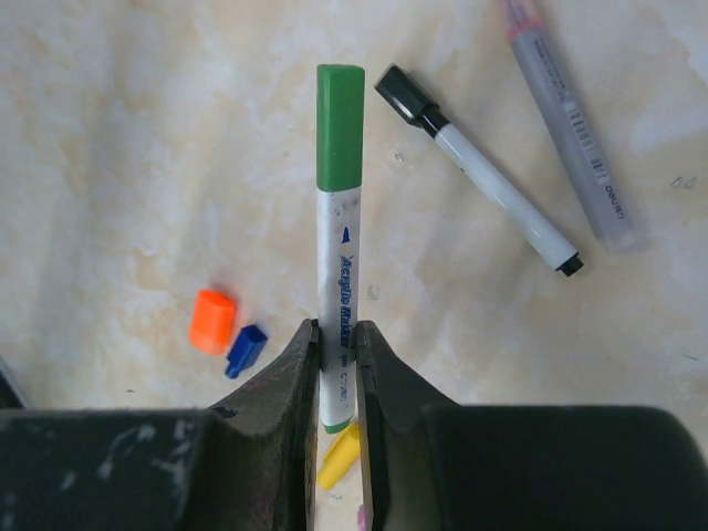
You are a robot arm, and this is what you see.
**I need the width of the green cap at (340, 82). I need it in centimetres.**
1.1 centimetres.

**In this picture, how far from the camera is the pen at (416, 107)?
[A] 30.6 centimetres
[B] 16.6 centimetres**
[B] 16.6 centimetres

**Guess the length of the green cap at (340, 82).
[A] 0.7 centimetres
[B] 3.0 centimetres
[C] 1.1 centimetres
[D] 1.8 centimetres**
[B] 3.0 centimetres

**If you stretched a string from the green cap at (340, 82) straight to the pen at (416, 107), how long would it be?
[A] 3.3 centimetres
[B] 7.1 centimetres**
[B] 7.1 centimetres

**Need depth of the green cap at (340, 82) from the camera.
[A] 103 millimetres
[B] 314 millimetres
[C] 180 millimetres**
[A] 103 millimetres

